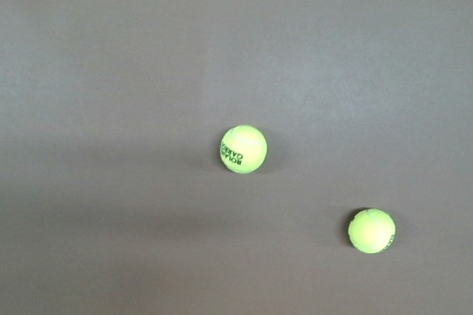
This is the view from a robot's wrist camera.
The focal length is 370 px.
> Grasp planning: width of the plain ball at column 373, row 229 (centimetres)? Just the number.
7.0
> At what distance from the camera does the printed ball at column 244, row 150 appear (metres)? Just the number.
0.511
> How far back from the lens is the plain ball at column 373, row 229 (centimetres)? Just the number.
53.9
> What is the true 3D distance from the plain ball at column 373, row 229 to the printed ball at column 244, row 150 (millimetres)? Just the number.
220
